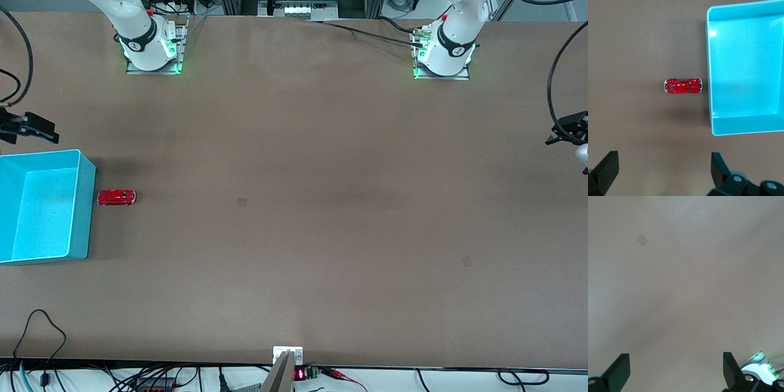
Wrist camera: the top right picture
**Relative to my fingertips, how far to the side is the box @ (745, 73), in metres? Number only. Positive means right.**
0.224

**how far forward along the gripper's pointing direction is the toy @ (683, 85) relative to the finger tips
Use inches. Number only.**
12.0

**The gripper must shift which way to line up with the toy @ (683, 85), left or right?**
right

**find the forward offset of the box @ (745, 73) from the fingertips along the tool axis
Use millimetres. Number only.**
330

